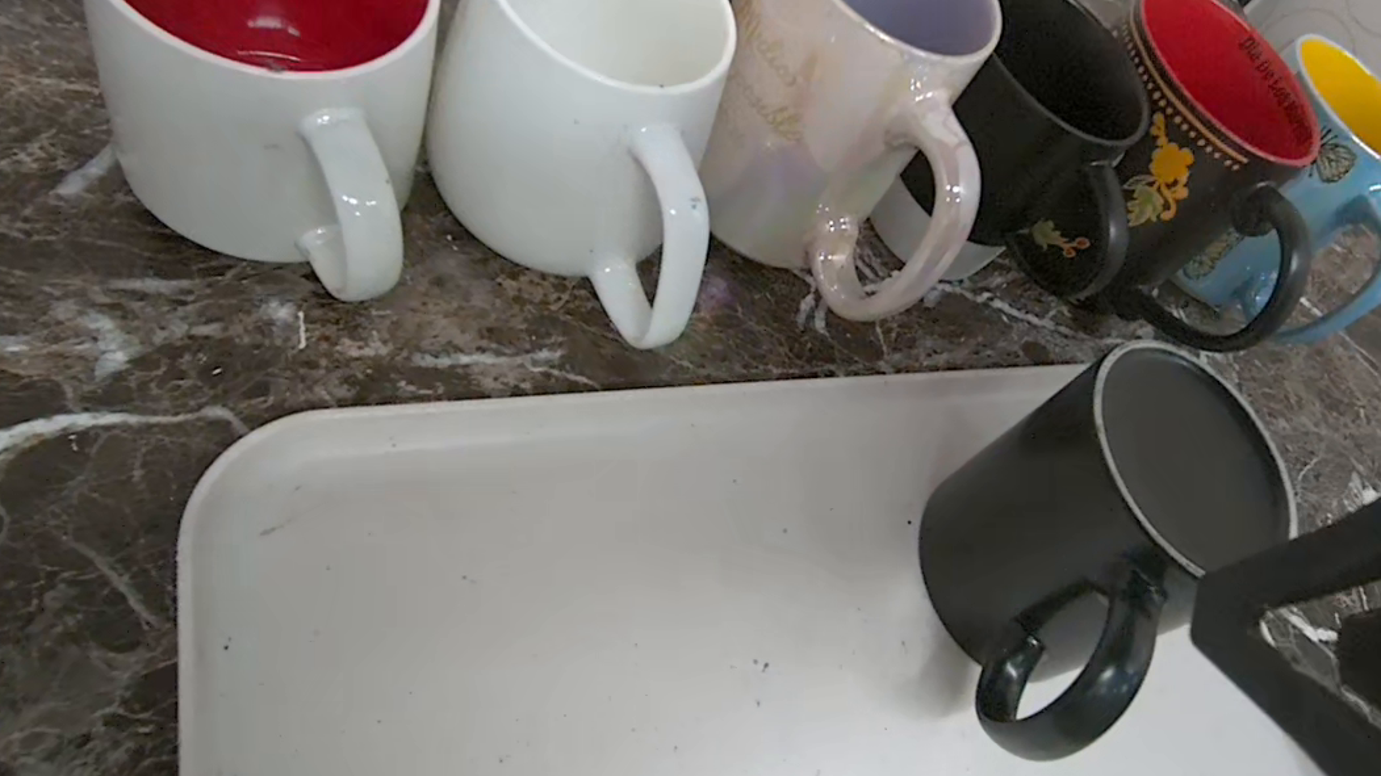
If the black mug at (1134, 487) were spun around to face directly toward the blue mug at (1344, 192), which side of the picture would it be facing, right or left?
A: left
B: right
B
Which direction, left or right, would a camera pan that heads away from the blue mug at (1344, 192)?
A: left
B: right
A
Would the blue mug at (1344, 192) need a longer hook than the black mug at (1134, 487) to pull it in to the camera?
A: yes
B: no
A
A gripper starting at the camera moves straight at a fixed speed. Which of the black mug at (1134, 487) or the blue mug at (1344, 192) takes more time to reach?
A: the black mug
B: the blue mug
B
